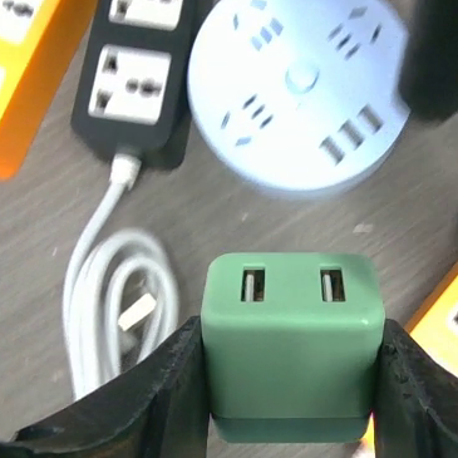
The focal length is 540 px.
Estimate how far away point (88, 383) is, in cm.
22.4
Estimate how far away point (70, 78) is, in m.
0.290
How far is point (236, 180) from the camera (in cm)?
28.2
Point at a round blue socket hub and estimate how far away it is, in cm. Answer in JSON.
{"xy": [299, 109], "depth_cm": 25.5}
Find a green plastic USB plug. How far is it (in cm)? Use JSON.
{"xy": [291, 305], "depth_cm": 11.6}
